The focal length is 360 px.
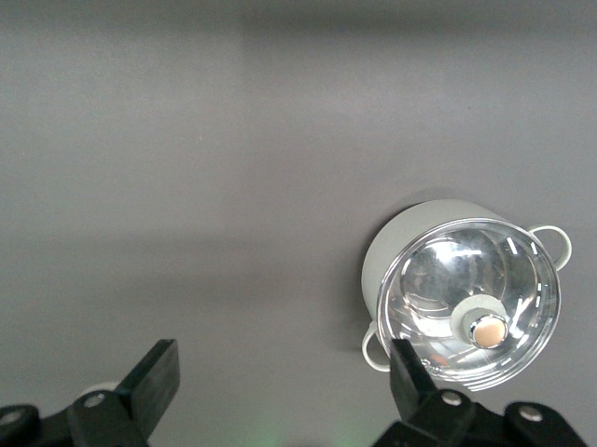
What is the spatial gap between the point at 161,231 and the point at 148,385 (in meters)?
0.49

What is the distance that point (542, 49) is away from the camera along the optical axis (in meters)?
0.52

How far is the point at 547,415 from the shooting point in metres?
0.09

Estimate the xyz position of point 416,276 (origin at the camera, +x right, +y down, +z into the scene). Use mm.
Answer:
(180, 80, 562)

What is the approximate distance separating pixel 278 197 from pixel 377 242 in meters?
0.17

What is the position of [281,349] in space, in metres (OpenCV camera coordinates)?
(-0.035, 0.219, 0.632)

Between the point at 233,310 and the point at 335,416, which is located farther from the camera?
the point at 335,416

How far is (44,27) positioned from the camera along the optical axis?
506 millimetres

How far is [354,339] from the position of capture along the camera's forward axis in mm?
629

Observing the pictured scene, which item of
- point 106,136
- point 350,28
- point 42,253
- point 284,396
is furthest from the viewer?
point 284,396

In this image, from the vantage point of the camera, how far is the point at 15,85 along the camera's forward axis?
524mm

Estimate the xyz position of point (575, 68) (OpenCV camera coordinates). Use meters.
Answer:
(0.399, -0.229, 0.522)

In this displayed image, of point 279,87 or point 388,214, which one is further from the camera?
point 388,214

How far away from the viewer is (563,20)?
0.51 meters

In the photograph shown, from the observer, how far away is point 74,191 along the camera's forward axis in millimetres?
562

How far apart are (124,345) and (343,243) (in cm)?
42.3

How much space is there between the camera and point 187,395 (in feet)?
2.15

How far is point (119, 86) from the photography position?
52.5 cm

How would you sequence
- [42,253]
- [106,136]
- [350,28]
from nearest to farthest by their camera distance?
[350,28] < [106,136] < [42,253]

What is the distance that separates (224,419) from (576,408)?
65.5 centimetres

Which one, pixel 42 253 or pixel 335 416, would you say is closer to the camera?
pixel 42 253

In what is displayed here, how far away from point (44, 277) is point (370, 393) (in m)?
0.60

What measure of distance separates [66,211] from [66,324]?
7.96 inches
